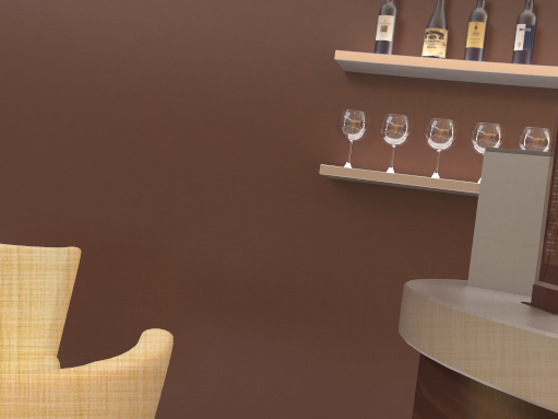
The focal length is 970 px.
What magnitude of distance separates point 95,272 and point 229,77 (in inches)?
37.7

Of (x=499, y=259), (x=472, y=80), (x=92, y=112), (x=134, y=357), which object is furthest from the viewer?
(x=92, y=112)

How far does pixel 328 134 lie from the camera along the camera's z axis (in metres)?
3.80

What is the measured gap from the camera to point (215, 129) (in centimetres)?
386

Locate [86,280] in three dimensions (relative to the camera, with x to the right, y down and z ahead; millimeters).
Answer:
(-778, 288, 3889)

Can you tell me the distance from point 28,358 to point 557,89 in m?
2.09

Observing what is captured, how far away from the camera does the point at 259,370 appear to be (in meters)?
3.82

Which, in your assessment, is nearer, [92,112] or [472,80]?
[472,80]

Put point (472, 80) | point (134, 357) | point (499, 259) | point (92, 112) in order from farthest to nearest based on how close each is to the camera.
point (92, 112) > point (472, 80) > point (499, 259) > point (134, 357)

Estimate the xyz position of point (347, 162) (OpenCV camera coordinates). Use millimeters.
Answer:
(255, -177, 3659)

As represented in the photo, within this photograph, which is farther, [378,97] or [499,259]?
[378,97]

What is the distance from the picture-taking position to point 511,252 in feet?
7.75

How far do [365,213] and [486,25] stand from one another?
2.70ft

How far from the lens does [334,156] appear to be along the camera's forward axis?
12.4 ft

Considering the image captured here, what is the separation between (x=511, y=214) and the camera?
2369mm

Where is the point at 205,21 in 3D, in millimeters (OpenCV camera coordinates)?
(-295, -759, 3874)

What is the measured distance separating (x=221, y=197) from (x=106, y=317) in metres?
0.67

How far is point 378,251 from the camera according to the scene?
12.3ft

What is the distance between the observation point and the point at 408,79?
12.3 feet

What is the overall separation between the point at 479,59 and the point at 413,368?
1159 millimetres

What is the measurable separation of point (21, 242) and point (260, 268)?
98 cm

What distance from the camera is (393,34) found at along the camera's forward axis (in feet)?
11.9
